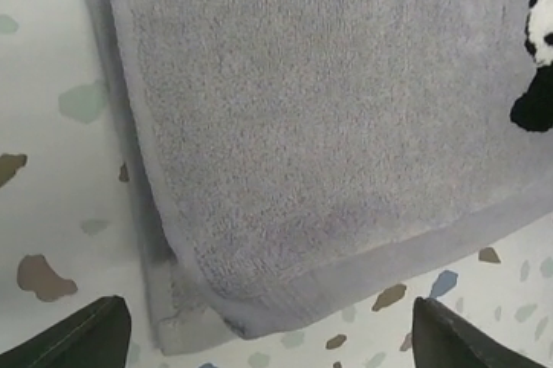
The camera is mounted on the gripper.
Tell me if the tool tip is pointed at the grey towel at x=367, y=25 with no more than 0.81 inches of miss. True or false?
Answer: False
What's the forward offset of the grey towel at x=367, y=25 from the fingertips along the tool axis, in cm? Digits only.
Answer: 11.4
